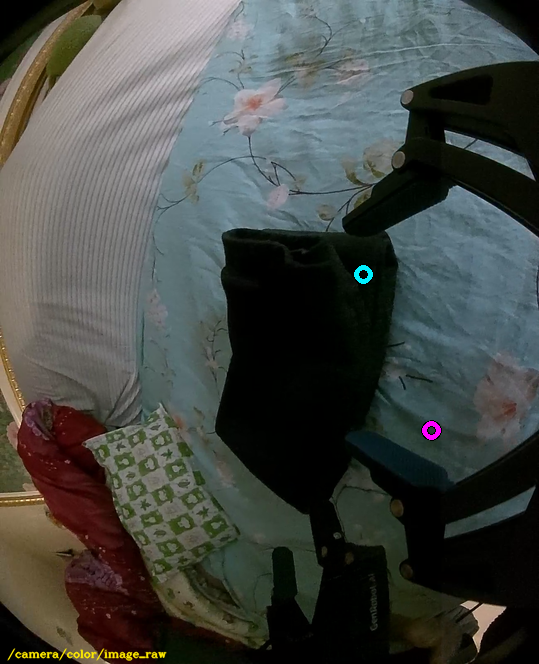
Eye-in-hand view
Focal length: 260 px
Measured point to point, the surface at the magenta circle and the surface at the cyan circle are 124 millimetres apart.
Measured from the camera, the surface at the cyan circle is 147 millimetres away.
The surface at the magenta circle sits 154 millimetres from the camera.
